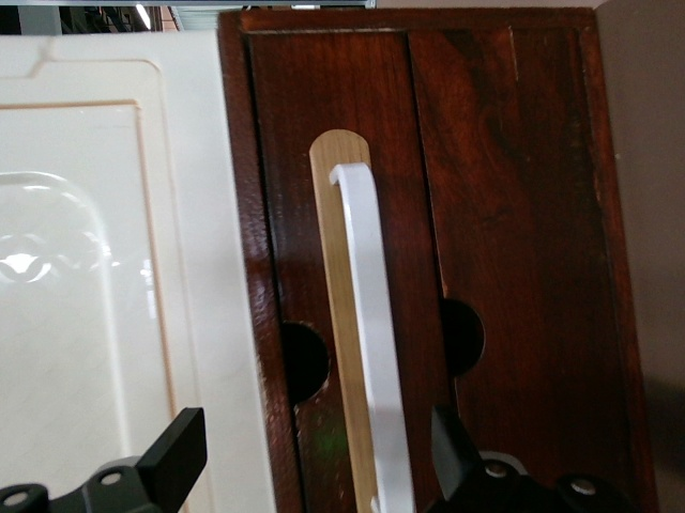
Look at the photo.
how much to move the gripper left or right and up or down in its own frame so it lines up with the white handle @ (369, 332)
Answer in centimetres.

Right by 2.2 cm and up by 2.1 cm.

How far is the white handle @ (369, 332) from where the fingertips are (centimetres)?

About 3.3 cm.

